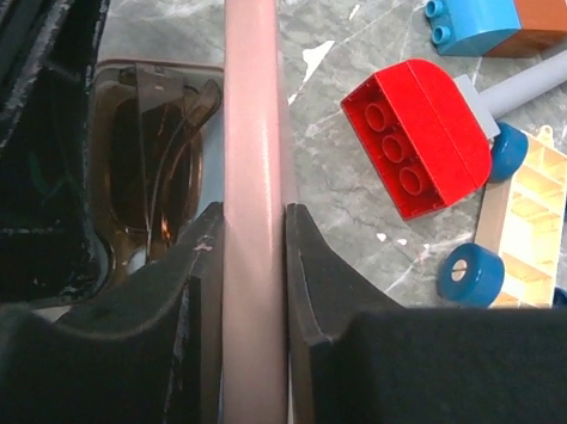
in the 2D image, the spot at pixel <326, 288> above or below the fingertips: Below
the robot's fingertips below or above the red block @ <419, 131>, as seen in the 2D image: Below
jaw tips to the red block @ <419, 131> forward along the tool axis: 64 mm
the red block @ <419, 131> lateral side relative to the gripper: Right
